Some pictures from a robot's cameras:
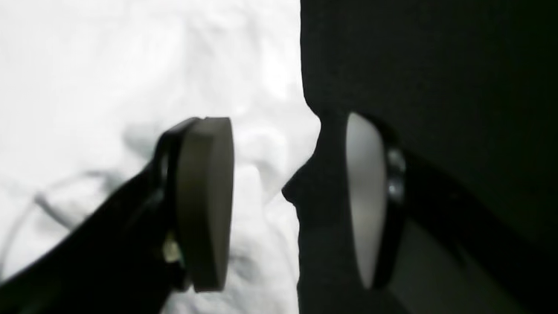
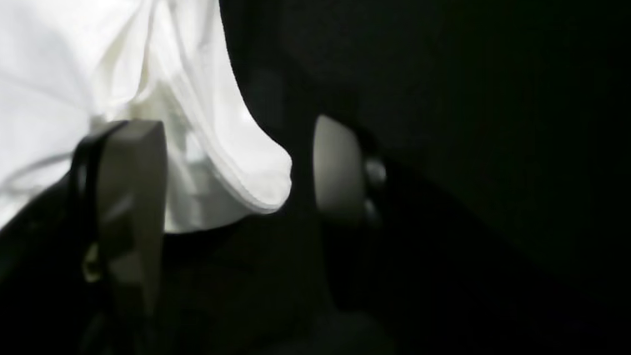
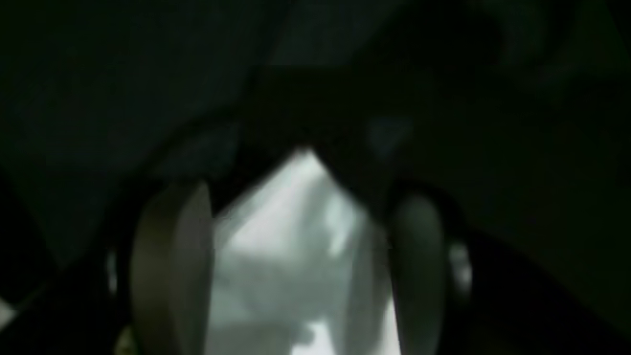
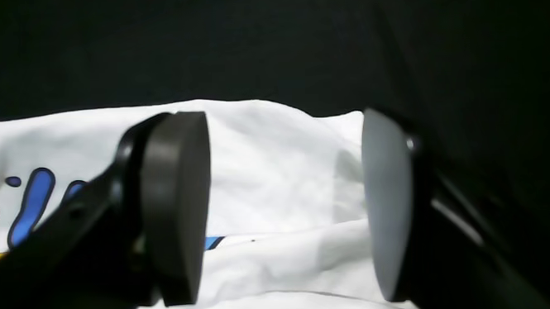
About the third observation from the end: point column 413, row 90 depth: 26 centimetres.
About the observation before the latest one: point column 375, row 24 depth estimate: 14 centimetres.
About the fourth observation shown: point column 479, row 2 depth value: 38 centimetres.
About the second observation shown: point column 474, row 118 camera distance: 27 centimetres.
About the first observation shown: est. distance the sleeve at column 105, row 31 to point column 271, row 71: 9 centimetres.
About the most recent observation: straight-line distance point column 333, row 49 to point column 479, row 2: 13 centimetres.
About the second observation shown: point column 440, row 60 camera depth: 26 centimetres.
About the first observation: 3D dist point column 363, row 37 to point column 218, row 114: 11 centimetres.
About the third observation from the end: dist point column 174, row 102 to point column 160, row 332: 12 centimetres.
